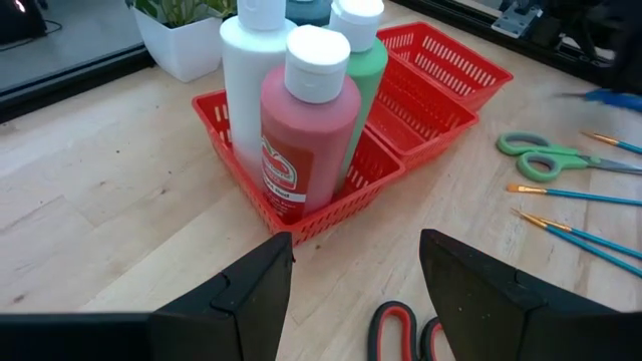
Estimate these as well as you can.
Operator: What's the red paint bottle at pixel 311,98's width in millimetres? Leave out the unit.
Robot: 46
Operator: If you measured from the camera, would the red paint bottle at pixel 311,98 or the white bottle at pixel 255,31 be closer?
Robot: red paint bottle
